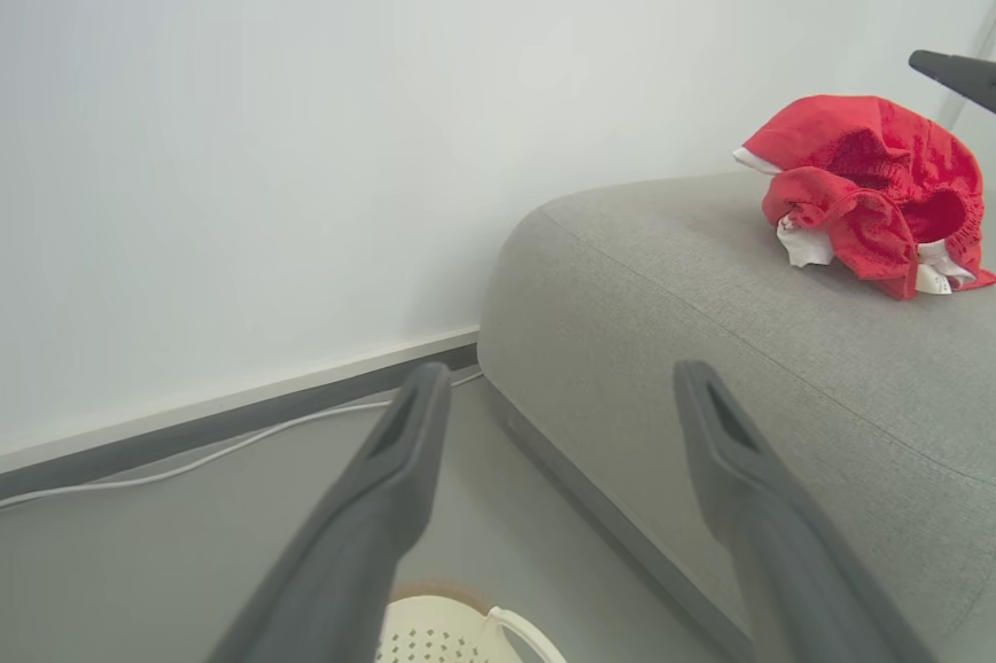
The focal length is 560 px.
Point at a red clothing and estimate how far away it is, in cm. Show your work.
Location: (870, 185)
Endpoints: (846, 96), (876, 288)
Size in the image = sqrt((876 - 846)**2 + (288 - 96)**2) = 194 px
Real size ~ 17.3 cm
Distance from the camera = focal length * real size / size in the image = 560 * 17.3 / 194 = 49.9 cm
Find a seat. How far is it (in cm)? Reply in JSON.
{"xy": [812, 358], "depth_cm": 43.6}
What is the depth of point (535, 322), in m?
0.62
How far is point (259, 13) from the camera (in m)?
0.49
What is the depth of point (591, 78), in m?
0.78
